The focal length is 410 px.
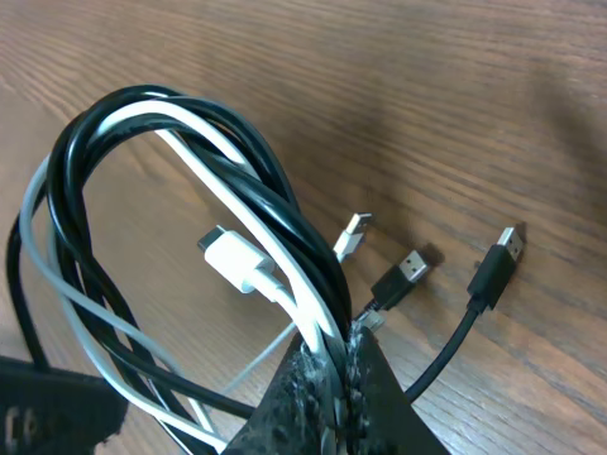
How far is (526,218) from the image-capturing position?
0.19 meters

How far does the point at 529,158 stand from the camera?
0.20 meters

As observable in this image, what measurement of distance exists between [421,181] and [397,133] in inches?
1.34

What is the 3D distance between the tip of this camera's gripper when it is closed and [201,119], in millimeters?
69

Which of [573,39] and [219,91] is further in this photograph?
[219,91]

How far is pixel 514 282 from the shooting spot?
0.19 meters

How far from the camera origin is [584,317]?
0.17 meters

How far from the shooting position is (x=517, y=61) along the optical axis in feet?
0.69

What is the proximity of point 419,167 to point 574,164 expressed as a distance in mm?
75

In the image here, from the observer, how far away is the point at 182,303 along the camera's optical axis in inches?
11.50

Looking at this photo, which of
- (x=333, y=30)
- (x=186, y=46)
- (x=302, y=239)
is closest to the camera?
(x=302, y=239)

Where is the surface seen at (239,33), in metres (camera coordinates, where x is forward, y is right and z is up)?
(0.326, -0.050, 0.154)

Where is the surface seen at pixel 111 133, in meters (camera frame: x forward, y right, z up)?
(0.115, -0.053, 0.026)

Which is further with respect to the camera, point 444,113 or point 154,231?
point 154,231

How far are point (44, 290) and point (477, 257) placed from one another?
37.1 cm

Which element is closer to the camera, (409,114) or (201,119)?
(201,119)

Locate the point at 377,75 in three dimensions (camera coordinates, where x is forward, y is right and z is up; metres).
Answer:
(0.253, 0.046, 0.095)

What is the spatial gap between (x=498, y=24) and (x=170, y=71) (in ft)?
0.87

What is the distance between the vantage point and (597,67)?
190 mm

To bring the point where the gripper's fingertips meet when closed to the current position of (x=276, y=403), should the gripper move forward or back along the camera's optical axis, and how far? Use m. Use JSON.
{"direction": "back", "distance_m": 0.025}

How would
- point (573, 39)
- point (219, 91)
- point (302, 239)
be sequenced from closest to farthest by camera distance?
point (302, 239) < point (573, 39) < point (219, 91)

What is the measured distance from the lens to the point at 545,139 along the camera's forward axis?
195 mm

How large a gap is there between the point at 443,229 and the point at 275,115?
0.14 meters

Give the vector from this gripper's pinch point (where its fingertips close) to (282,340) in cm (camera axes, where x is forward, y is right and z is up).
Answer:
(15.0, -1.6, -3.3)

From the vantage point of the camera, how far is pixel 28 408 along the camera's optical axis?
0.442 feet

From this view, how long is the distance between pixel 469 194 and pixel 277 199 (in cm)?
14.7

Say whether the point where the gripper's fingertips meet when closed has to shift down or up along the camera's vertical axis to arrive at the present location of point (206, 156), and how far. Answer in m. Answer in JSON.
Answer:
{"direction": "up", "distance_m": 0.052}
